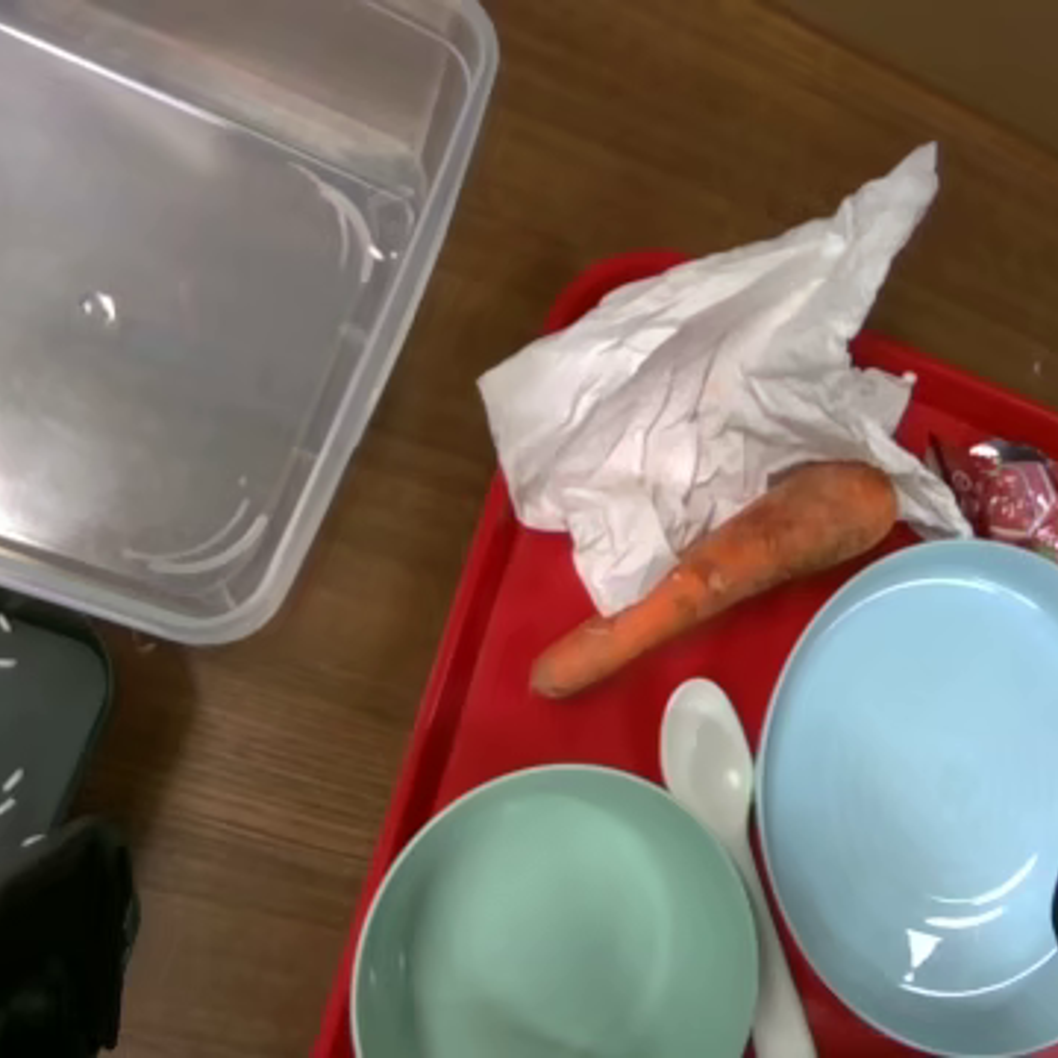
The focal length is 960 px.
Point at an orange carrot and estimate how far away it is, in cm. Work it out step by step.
Location: (821, 515)
Edges: (552, 645), (885, 482)
Size in pixels = sqrt((885 - 552)**2 + (645 - 482)**2) = 371 px
Actual size ~ 12.9 cm
Distance from the camera = focal length * actual size / size in pixels = 960 * 12.9 / 371 = 33.4 cm
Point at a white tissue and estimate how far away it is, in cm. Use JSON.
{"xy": [692, 392], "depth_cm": 33.6}
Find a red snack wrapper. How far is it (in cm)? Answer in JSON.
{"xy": [1035, 504], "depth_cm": 38.8}
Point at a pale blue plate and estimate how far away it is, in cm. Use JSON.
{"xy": [971, 724], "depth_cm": 37.1}
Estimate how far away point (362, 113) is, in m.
0.34
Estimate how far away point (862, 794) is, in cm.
35.3
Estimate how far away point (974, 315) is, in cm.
41.0
